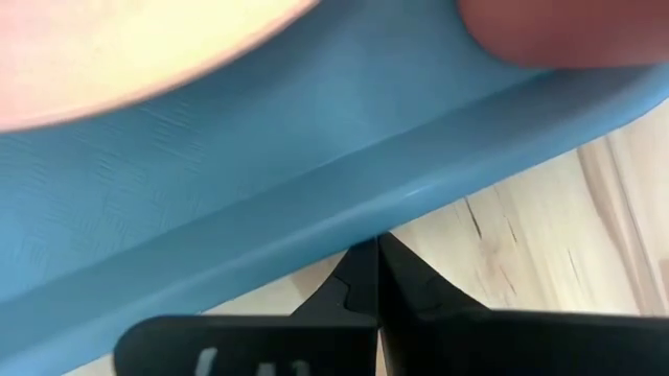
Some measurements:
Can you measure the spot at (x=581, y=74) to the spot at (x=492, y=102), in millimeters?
29 millimeters.
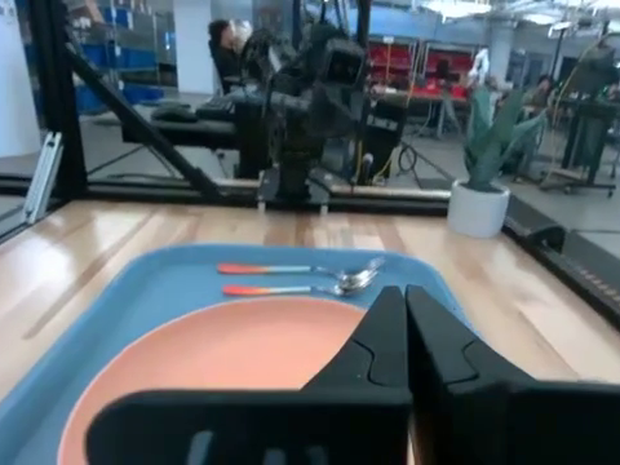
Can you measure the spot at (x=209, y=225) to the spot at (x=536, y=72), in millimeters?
5053 millimeters.
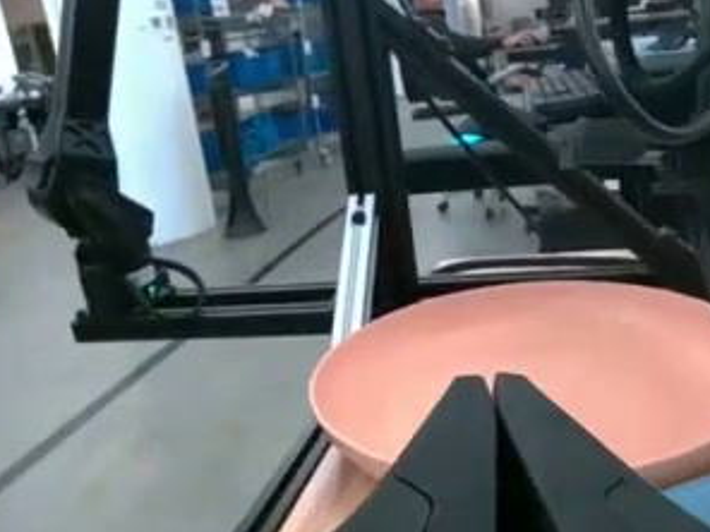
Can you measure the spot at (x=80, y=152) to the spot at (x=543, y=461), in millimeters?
623 millimeters.
